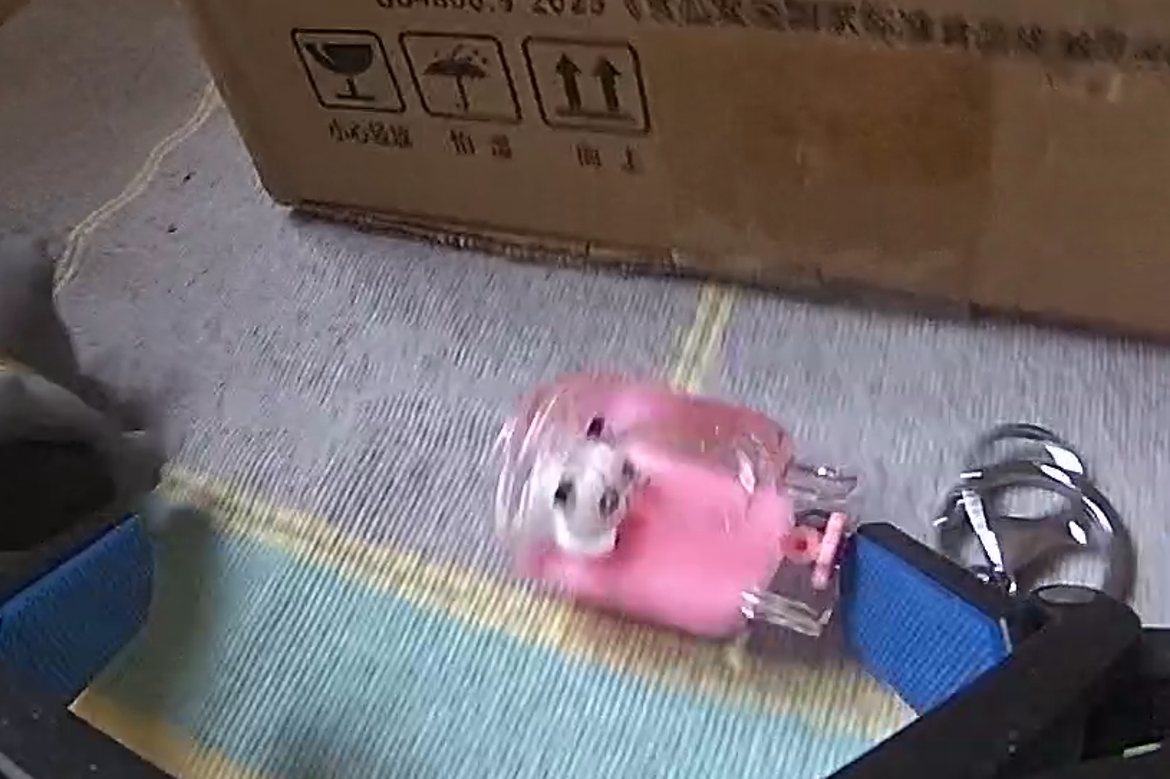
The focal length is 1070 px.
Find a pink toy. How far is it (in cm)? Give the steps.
Position in the image: (666, 507)
Edges: (643, 620), (701, 398)
Span in the image = sqrt((701 - 643)^2 + (620 - 398)^2) = 229 px
Actual span ≈ 3.2 cm
Depth = focal length * actual span / span in the image = 1070 * 3.2 / 229 = 15.0 cm
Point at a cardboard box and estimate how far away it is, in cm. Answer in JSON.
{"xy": [1065, 118], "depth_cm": 13.9}
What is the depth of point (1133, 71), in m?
0.128
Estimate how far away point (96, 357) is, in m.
0.224
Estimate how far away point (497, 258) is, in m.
0.218
